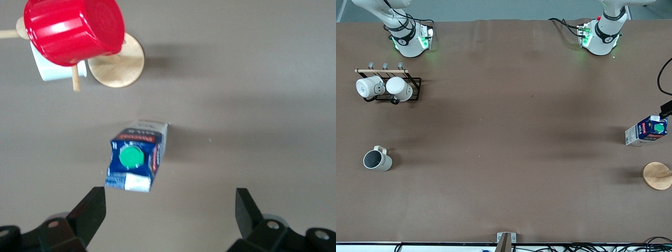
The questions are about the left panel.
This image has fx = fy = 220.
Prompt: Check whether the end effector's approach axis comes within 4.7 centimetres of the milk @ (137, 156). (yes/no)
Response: no

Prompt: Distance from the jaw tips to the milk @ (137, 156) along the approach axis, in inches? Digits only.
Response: 6.4

